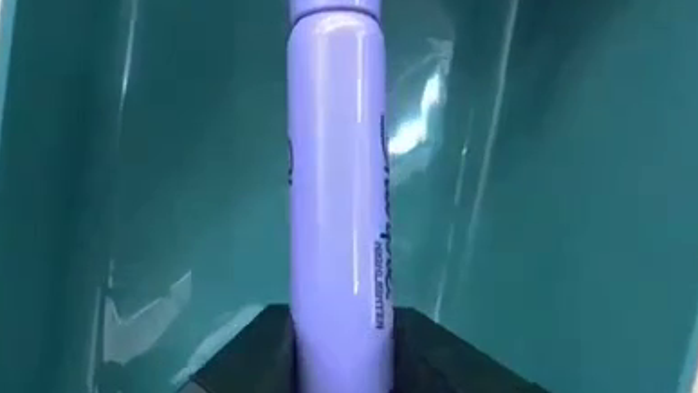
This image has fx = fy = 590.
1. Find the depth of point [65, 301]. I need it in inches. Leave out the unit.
6.0
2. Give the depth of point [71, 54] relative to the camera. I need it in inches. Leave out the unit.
5.5
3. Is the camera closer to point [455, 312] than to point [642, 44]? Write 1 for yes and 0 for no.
0
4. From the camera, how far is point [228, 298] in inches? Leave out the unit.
6.7
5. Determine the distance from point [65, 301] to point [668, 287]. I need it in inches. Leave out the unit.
5.7
